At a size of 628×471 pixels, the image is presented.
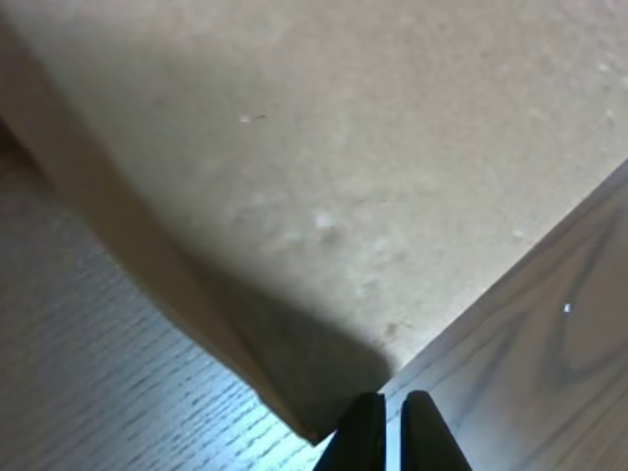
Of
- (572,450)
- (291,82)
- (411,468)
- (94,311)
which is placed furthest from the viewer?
(572,450)

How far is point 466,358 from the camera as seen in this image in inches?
9.42

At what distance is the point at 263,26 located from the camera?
88 millimetres

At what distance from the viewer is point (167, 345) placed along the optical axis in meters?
0.190

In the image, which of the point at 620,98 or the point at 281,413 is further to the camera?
the point at 620,98

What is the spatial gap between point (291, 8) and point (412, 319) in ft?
0.194

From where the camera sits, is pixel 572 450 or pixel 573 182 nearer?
pixel 573 182

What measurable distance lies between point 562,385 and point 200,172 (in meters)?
0.251

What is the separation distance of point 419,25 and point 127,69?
0.052 m

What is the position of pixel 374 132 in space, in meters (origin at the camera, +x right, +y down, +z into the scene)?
(0.011, -0.019, 0.095)

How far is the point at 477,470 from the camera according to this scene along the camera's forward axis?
24.8 cm

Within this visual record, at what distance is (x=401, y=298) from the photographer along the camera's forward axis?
9.8 cm

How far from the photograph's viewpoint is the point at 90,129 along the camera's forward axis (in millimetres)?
81

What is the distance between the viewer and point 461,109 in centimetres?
10.1

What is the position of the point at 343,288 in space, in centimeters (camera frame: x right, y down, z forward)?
(0.5, 0.9, 9.4)

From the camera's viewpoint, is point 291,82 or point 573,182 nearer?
point 291,82

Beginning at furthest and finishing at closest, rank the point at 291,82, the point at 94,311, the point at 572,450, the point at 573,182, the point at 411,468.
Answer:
1. the point at 572,450
2. the point at 94,311
3. the point at 573,182
4. the point at 291,82
5. the point at 411,468

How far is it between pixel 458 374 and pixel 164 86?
199mm

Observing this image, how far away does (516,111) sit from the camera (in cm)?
10.6

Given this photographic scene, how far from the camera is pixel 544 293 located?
25.5 cm

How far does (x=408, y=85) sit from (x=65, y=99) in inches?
2.20

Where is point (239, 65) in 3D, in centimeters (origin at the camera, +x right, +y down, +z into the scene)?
(-1.2, -2.7, 8.7)
